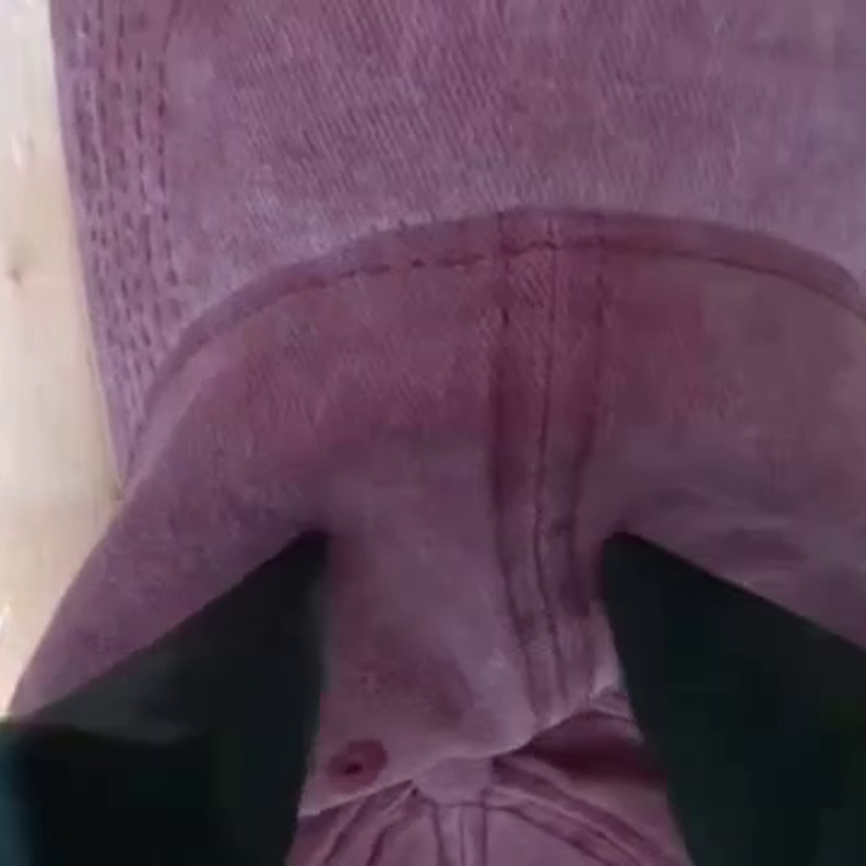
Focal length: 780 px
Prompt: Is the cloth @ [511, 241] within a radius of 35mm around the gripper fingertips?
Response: Nope

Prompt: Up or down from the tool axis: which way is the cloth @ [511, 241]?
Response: Up

